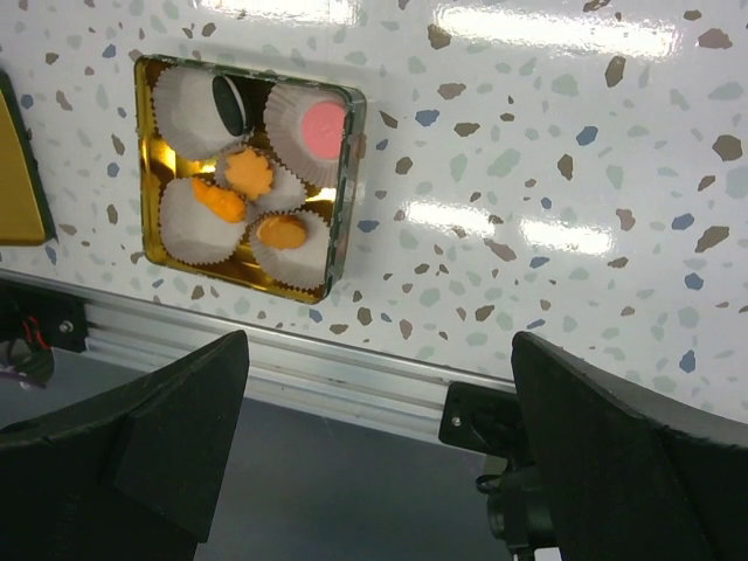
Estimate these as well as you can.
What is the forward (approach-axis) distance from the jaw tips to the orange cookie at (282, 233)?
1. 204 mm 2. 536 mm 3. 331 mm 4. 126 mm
1
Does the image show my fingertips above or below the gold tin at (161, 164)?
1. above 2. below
2
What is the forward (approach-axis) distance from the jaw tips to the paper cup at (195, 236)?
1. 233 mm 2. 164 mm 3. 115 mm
1
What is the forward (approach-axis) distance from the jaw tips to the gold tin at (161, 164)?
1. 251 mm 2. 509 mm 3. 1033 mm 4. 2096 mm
1
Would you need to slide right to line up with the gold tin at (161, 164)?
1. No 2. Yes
1
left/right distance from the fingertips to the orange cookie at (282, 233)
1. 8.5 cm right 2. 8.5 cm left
2
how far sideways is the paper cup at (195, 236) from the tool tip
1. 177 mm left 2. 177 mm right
1
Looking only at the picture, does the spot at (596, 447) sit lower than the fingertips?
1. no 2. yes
2
